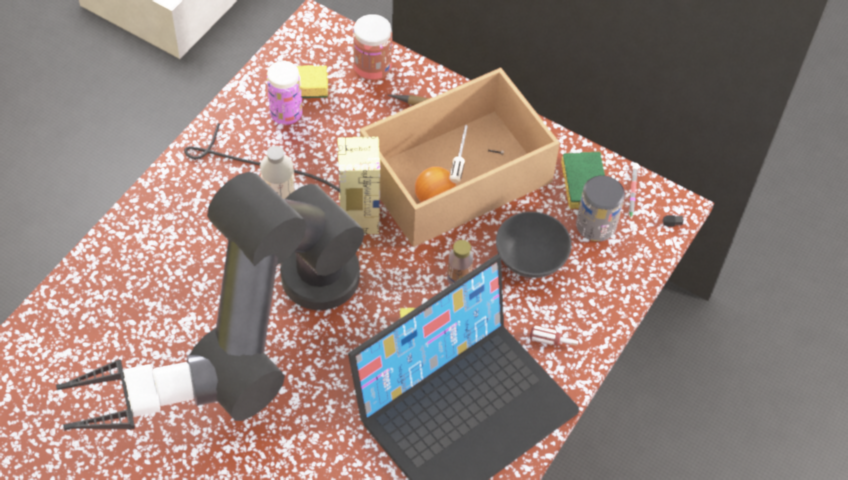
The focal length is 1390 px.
Prompt: Does the gap between the lens and pixel (7, 207) exceed 2 meters? Return JSON.
Response: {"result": true}

Prompt: Would you say the jar near (372, 47) sits under 1 meter away from the camera? Return JSON.
Response: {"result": false}

Prompt: From where this photo was taken, how far away is the bottle near (459, 261), in m? Return JSON.
Response: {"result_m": 2.40}

Prompt: Pixel (450, 55) — depth, in m? Return JSON.
Response: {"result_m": 3.29}

